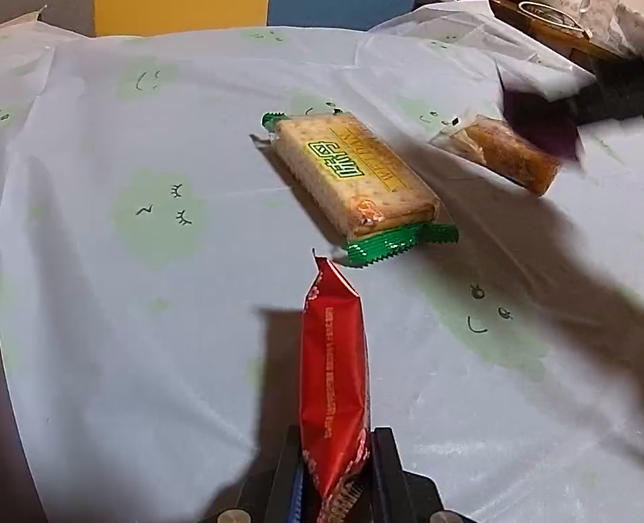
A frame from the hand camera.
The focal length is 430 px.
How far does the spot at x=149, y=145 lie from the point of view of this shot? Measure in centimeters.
roughly 22.1 centimeters
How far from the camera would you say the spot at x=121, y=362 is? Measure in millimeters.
roughly 130 millimeters
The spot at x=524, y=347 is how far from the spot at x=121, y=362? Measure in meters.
roughly 0.157 meters
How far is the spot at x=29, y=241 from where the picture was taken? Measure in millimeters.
roughly 163 millimeters
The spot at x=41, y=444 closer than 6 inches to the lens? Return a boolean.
true
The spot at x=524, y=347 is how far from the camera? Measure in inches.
roughly 6.3 inches
